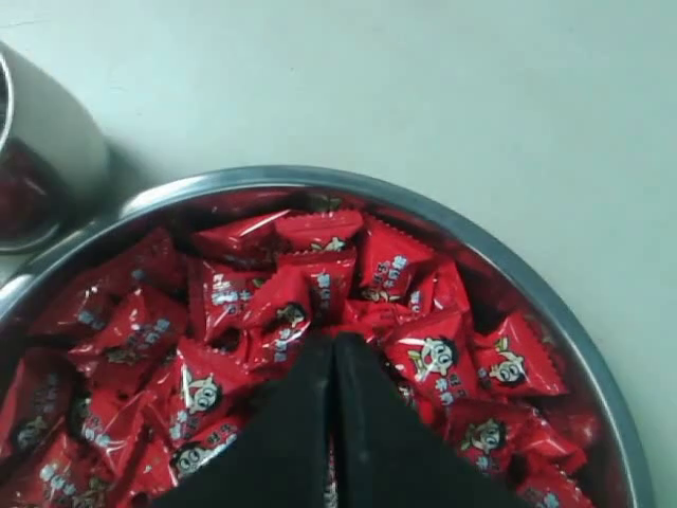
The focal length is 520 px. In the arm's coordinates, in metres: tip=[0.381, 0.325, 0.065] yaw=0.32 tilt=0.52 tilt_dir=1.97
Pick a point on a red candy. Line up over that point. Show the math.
Red candy: at (515, 367)
Where the gripper would land: (340, 347)
Offset right in the image ~ 0.062 m
Offset up in the image ~ -0.005 m
Image right, in the arm's axes = (cos(yaw), sin(yaw)) = (cos(0.32), sin(0.32)) = (0.949, 0.315)
Image up, in the arm's axes = (-sin(yaw), cos(yaw)) = (-0.315, 0.949)
Move = offset right * image right + offset up * image up = 0.062 * (0.949, 0.315) + (-0.005) * (-0.315, 0.949) = (0.060, 0.015) m
New position = tip + move = (0.381, 0.325) + (0.060, 0.015) = (0.441, 0.340) m
Distance to move = sqrt(0.060**2 + 0.015**2) = 0.062 m
Lined up to begin with (within 0.02 m)? 0.062 >= 0.02, so no
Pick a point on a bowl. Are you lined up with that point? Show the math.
Bowl: at (207, 200)
Where the gripper would land: (340, 347)
Offset right in the image ~ -0.046 m
Offset up in the image ~ 0.051 m
Image right, in the arm's axes = (cos(yaw), sin(yaw)) = (cos(0.32), sin(0.32)) = (0.949, 0.315)
Image up, in the arm's axes = (-sin(yaw), cos(yaw)) = (-0.315, 0.949)
Move = offset right * image right + offset up * image up = -0.046 * (0.949, 0.315) + 0.051 * (-0.315, 0.949) = (-0.060, 0.034) m
New position = tip + move = (0.381, 0.325) + (-0.060, 0.034) = (0.321, 0.359) m
Distance to move = sqrt((-0.060)**2 + 0.034**2) = 0.069 m
Lined up (within 0.02 m)? 0.069 >= 0.02, so no
